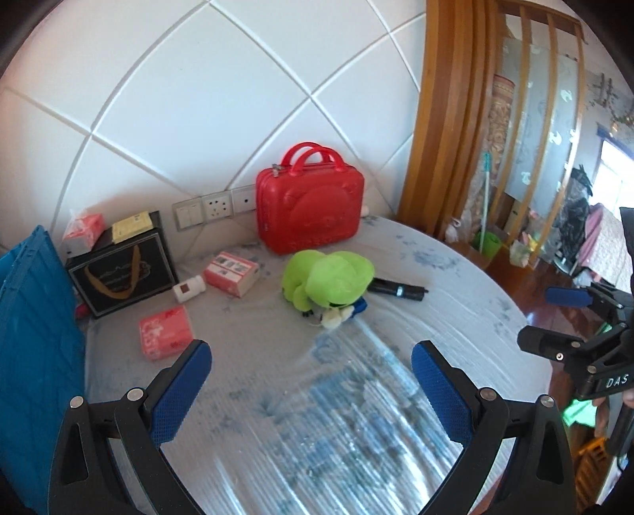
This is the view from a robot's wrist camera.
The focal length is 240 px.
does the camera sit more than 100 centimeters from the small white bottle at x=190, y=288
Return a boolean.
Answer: false
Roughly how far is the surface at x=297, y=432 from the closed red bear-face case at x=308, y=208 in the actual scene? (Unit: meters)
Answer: 0.500
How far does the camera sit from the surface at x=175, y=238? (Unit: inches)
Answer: 24.3
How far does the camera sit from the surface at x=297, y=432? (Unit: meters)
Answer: 0.340
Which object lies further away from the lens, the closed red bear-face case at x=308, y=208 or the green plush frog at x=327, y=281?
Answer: closed red bear-face case
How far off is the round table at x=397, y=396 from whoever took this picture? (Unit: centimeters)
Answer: 39.3
